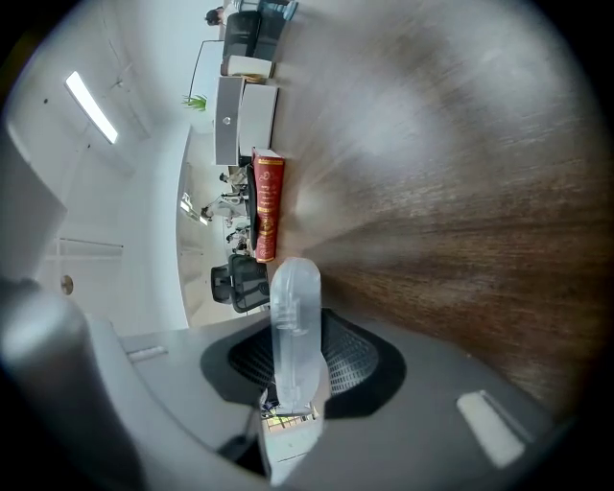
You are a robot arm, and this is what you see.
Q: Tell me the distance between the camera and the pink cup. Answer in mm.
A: I don't see a pink cup.
Q: Locate a red book and estimate the distance from the camera (mm).
A: (267, 206), 274 millimeters
Q: How far into the scene is the surface at (369, 174), counting from the camera, in mm?
A: Approximately 79 millimeters
